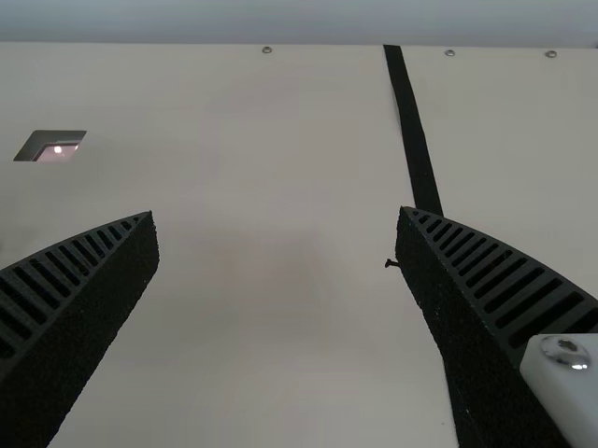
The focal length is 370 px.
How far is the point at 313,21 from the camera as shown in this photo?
1.786ft

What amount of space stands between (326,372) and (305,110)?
0.298 m

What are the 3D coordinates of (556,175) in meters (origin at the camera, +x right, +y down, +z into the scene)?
(0.262, -0.049, 0.370)

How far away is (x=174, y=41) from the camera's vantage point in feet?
1.880

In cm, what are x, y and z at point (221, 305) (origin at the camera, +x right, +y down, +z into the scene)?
(-6.1, 6.4, 28.7)

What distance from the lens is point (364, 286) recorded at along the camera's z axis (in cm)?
29.6

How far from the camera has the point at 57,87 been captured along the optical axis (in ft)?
1.547

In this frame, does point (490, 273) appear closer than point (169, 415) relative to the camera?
Yes

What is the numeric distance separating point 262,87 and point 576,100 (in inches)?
15.38

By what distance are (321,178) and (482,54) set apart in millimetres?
335

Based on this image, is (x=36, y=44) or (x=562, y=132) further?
(x=36, y=44)

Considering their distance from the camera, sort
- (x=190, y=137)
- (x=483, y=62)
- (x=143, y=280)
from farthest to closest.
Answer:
1. (x=483, y=62)
2. (x=190, y=137)
3. (x=143, y=280)

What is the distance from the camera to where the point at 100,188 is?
14.36 inches

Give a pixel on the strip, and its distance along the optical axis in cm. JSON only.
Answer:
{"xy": [411, 120], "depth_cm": 42.0}

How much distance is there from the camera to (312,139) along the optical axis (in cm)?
40.4

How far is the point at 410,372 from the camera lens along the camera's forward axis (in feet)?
0.840

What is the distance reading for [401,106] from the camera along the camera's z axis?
43.5 cm

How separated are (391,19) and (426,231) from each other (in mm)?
540
